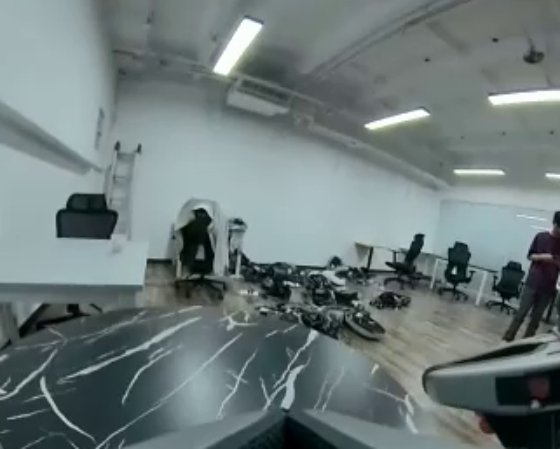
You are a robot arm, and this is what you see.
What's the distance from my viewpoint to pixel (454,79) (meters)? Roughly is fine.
3.49 m.

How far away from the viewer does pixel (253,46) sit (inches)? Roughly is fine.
139 in.

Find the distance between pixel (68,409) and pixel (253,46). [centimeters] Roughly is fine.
430 cm.

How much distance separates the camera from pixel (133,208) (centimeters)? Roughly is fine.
391 cm.

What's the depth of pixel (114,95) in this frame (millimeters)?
3617 mm.

